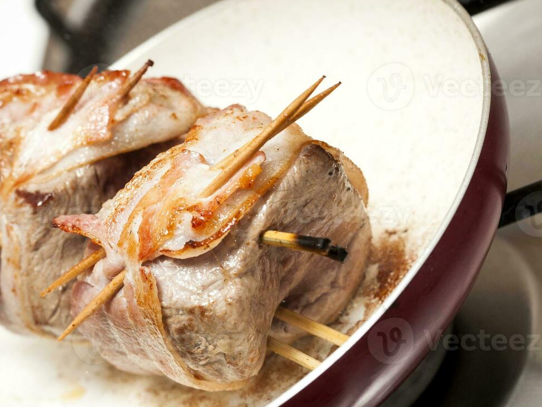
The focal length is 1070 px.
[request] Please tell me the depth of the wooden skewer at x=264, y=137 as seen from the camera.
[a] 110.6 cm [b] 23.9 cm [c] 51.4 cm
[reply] b
